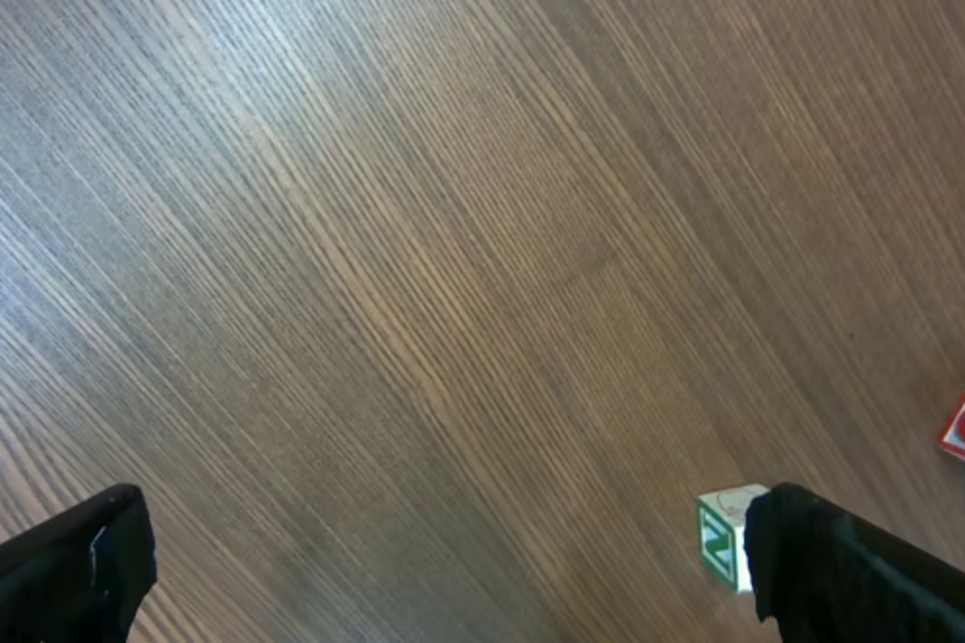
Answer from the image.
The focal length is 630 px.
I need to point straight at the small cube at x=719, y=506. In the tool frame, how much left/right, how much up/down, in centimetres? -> It's 10.9 centimeters to the right and 12.4 centimeters down.
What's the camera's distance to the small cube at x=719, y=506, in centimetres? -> 26.4 centimeters from the camera.
